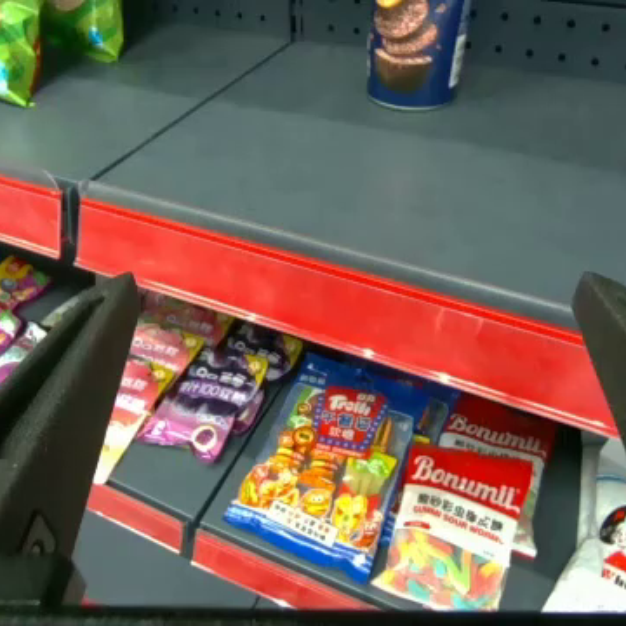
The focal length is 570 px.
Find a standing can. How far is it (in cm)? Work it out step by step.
Location: (416, 49)
Edge pixels: (368, 52), (462, 55)
Span in pixels = sqrt((462 - 368)**2 + (55 - 52)**2) = 94 px
Physical span ~ 6.3 cm
Distance from the camera = focal length * physical span / span in pixels = 570 * 6.3 / 94 = 38.2 cm
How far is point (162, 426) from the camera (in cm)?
69.2
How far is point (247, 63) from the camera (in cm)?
47.2
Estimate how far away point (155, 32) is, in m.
0.538
